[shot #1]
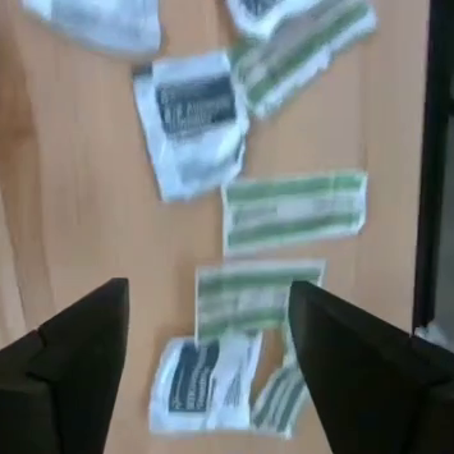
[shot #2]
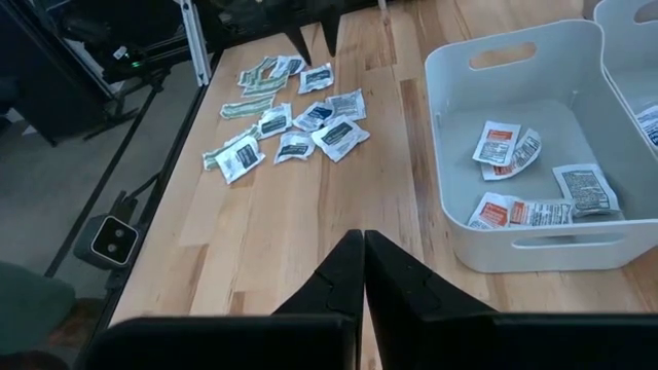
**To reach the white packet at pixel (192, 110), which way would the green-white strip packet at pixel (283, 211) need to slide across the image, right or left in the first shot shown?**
left

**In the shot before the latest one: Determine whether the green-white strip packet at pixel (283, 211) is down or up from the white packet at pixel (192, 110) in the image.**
down

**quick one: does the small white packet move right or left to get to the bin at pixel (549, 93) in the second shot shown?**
right

